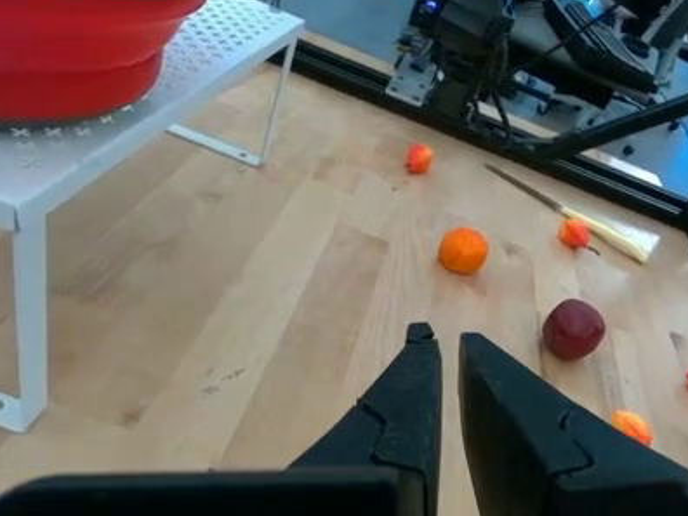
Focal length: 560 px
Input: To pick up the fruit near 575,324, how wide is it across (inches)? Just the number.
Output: 1.8
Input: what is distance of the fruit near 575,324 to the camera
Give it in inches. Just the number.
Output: 16.9
